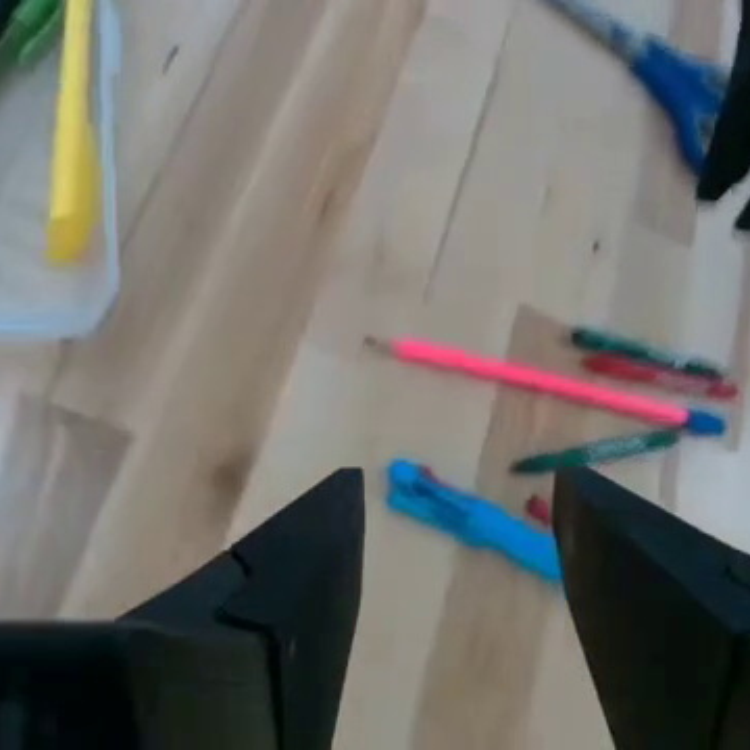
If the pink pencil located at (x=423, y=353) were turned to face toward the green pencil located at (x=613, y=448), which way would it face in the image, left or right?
Right.
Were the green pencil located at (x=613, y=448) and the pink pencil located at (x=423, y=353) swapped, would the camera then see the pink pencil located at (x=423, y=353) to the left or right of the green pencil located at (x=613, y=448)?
Right.
